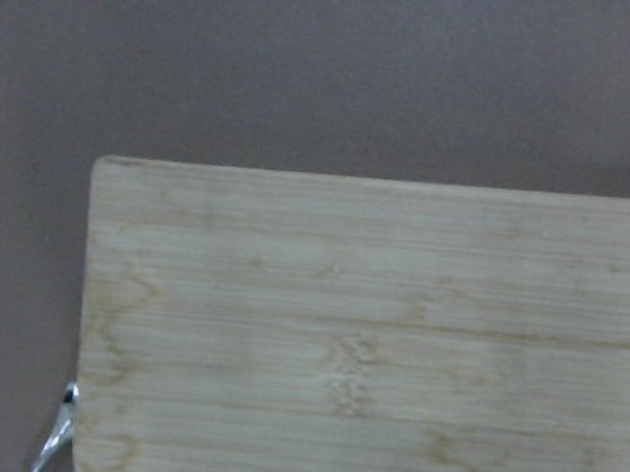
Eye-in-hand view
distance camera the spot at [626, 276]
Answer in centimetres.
approximately 16.4 centimetres
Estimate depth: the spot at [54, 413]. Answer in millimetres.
approximately 189 millimetres
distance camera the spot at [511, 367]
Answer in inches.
approximately 6.5 inches
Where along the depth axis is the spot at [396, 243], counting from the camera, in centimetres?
approximately 16.8 centimetres
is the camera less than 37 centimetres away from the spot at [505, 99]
yep
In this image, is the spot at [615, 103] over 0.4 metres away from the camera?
nope
